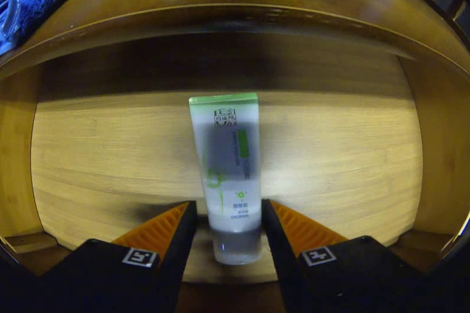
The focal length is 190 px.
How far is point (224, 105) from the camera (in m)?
0.115
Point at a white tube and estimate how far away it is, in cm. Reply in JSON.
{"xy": [229, 168], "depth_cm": 11.8}
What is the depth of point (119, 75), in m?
0.159
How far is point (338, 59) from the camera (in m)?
0.167
